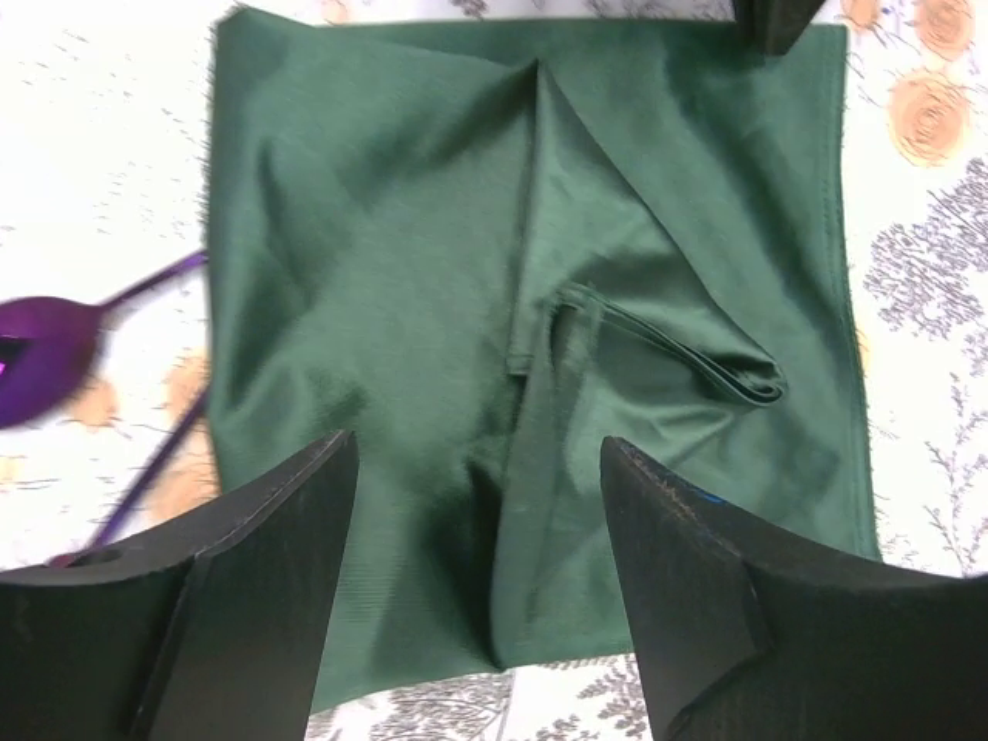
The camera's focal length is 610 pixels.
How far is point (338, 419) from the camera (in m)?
0.221
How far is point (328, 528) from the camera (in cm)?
12.5
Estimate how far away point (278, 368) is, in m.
0.218
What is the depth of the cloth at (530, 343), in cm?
23.7
